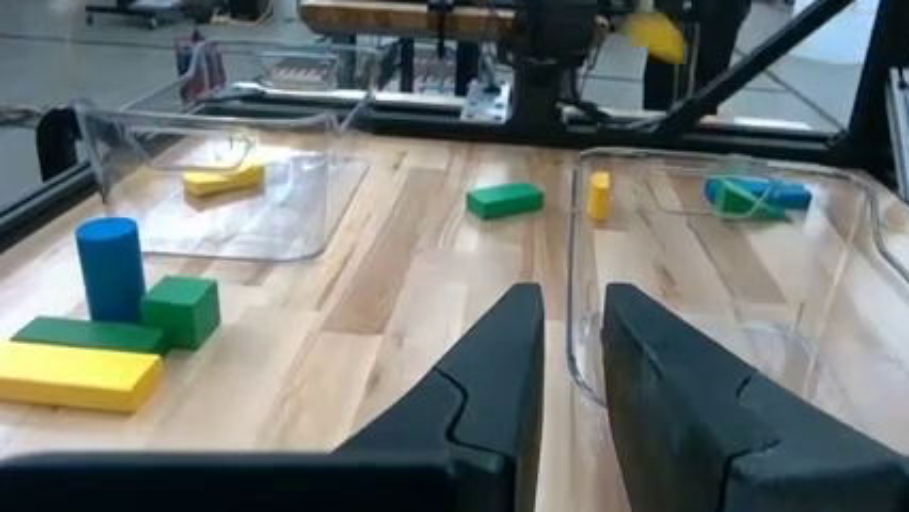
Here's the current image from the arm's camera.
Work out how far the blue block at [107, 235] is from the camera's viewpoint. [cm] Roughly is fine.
37 centimeters.

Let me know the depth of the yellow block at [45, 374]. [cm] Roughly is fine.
33 centimeters.

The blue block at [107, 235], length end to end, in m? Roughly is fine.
0.06 meters.

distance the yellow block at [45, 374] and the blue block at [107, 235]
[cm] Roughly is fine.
8 centimeters.

